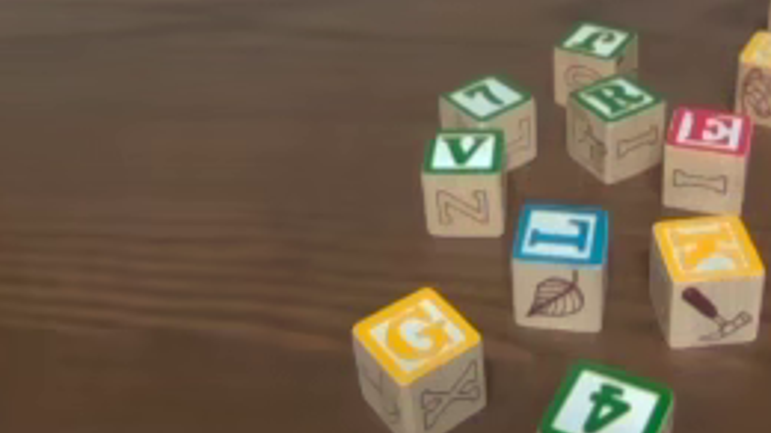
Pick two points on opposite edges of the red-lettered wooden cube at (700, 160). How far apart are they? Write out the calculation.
Physical size: about 2.9 cm
Edges: (666, 155), (745, 167)
Size in the image = sqrt((745 - 666)^2 + (167 - 155)^2) = 80 px
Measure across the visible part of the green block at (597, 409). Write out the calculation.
Physical size: about 2.9 cm
Edges: (557, 396), (661, 431)
Size in the image = sqrt((661 - 557)^2 + (431 - 396)^2) = 110 px
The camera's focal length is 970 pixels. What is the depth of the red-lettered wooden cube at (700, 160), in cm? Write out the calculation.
Distance from the camera = focal length * physical size / size in the image = 970 * 2.9 / 80 = 35.2 cm
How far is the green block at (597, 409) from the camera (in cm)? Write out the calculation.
Distance from the camera = focal length * physical size / size in the image = 970 * 2.9 / 110 = 25.6 cm
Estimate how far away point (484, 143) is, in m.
0.373
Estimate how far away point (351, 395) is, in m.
0.312
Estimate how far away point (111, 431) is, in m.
0.306
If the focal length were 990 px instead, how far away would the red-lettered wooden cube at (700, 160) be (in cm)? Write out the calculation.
Distance from the camera = focal length * physical size / size in the image = 990 * 2.9 / 80 = 35.9 cm
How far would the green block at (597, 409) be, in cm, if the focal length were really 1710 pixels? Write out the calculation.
Distance from the camera = focal length * physical size / size in the image = 1710 * 2.9 / 110 = 45.1 cm
